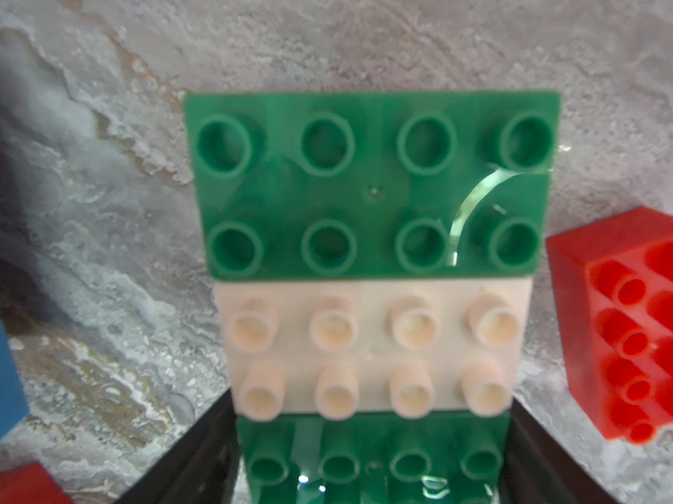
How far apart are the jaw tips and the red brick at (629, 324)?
7.8 cm
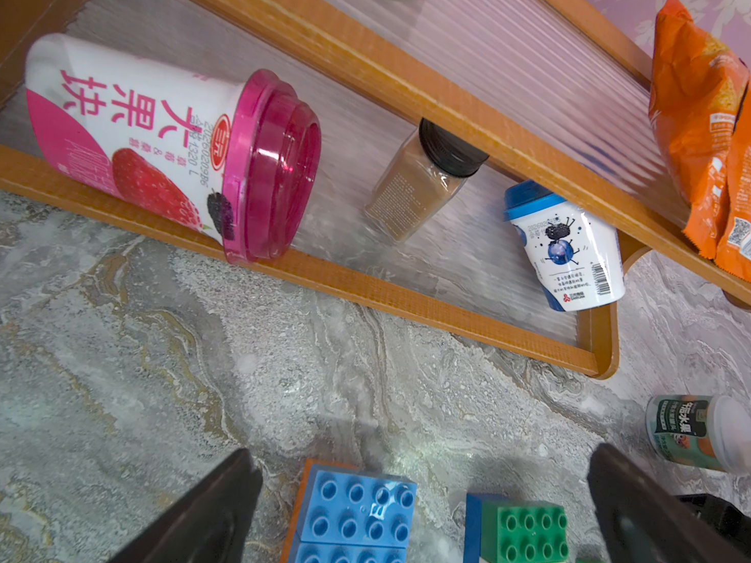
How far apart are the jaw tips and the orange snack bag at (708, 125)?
21.6 cm
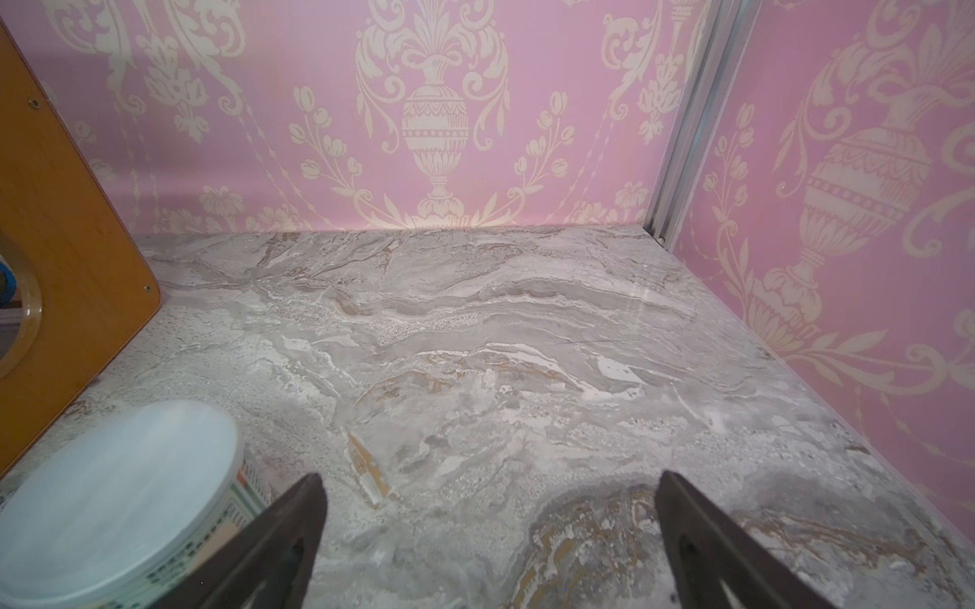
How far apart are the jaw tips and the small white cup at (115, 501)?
13.0 cm
